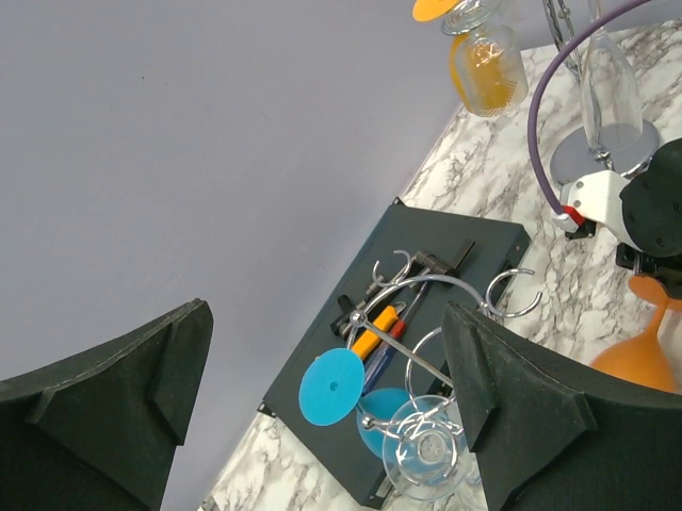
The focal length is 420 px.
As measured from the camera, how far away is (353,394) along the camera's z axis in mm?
374

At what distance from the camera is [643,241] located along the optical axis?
28.3cm

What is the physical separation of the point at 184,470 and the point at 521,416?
31.75 inches

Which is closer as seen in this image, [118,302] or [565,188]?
[565,188]

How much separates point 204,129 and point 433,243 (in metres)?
0.407

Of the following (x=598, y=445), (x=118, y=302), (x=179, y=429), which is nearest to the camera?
(x=598, y=445)

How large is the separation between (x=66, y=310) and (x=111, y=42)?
374 mm

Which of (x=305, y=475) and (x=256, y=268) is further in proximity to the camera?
(x=256, y=268)

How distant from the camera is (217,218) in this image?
0.686 m

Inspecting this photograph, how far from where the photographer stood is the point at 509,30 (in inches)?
17.30

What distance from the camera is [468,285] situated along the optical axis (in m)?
0.588

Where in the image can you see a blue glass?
(331,389)

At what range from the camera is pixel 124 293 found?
626 millimetres

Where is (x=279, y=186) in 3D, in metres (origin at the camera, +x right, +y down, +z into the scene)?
(-0.114, -0.131, 0.736)

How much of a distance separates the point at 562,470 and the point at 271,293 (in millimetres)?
721

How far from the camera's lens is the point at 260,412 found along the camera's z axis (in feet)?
2.457

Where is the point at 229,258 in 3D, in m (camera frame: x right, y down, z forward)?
(-0.196, -0.005, 0.711)

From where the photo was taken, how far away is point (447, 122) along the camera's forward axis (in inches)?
36.84
